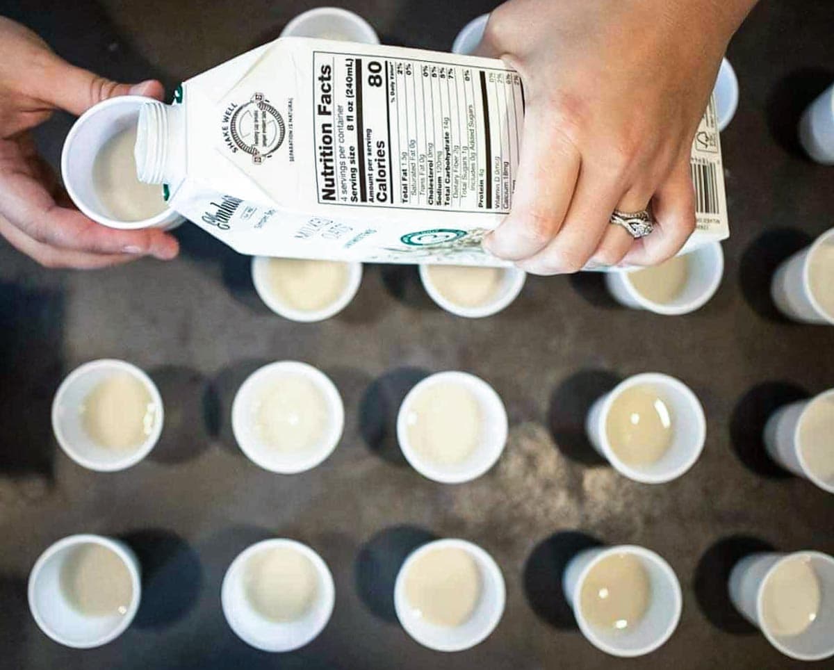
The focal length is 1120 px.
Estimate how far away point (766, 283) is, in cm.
63.6
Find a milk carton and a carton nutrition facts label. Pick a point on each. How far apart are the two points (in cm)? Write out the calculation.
Milk carton: pixel (357, 154), depth ≈ 44.3 cm
Carton nutrition facts label: pixel (415, 133), depth ≈ 44.6 cm
Gap in the image plane ≈ 2.5 cm
Depth gap = 44.6 − 44.3 = 0.3 cm
Straight-line distance = √(gap in the image plane² + depth gap²) = √(2.5² + 0.3²) = 2.5 cm
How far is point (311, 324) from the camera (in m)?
0.607
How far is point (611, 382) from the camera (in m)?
0.621
